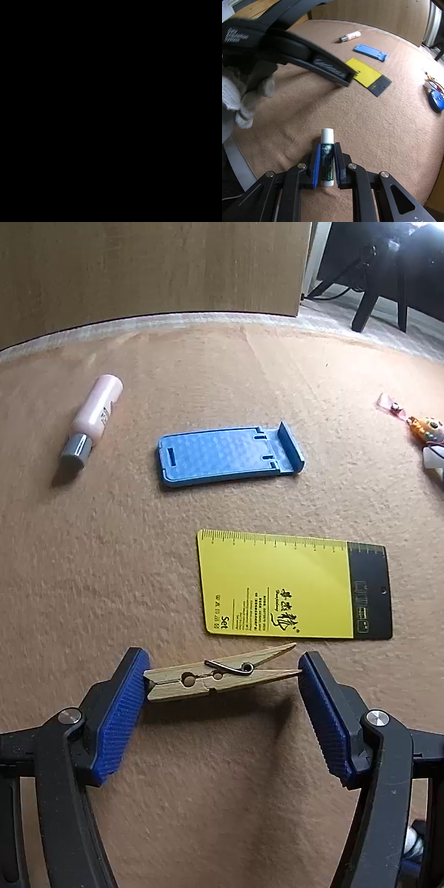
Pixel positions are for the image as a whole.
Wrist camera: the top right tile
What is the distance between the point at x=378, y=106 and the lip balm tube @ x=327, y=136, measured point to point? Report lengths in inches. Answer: approximately 3.5 inches
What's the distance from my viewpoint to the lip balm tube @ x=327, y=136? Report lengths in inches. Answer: approximately 4.6 inches
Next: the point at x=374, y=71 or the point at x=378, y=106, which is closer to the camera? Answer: the point at x=378, y=106
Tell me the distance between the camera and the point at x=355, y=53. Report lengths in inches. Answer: approximately 8.5 inches
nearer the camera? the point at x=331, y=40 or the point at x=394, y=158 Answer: the point at x=394, y=158
